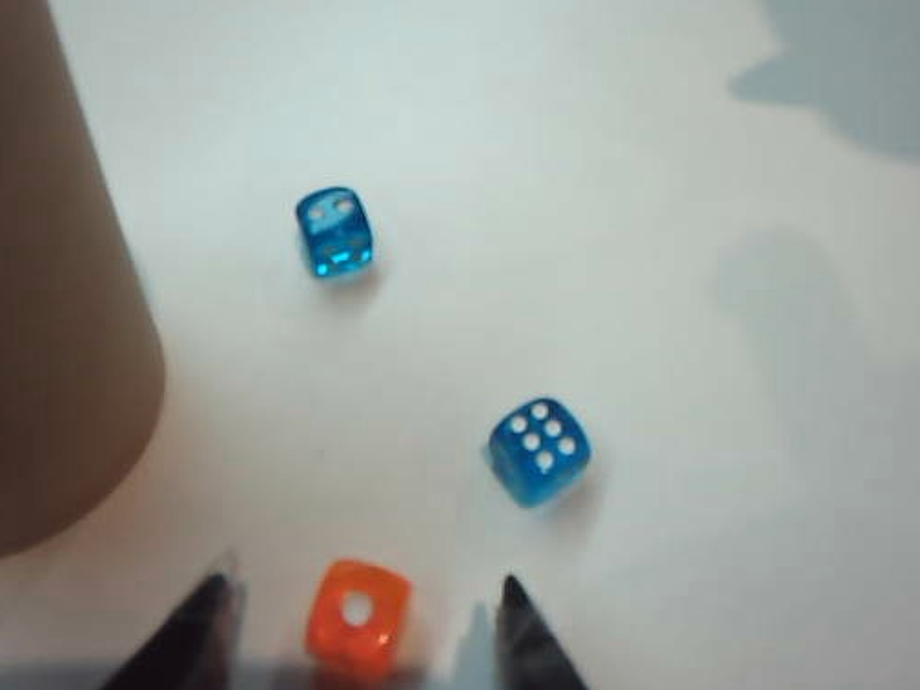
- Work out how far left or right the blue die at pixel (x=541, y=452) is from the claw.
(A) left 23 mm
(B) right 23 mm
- (B) right 23 mm
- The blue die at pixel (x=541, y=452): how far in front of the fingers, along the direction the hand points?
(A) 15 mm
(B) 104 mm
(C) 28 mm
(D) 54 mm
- (C) 28 mm
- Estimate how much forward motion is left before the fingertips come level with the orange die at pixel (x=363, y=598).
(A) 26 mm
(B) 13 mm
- (B) 13 mm
